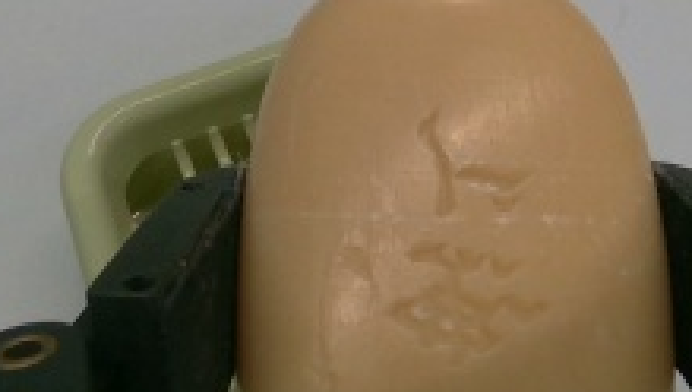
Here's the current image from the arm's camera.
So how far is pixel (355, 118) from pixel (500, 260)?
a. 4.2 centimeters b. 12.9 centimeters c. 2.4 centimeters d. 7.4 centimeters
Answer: c. 2.4 centimeters
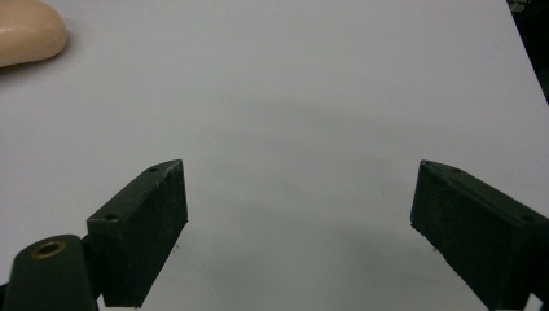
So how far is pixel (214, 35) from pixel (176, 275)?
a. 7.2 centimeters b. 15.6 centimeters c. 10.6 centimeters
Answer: b. 15.6 centimeters
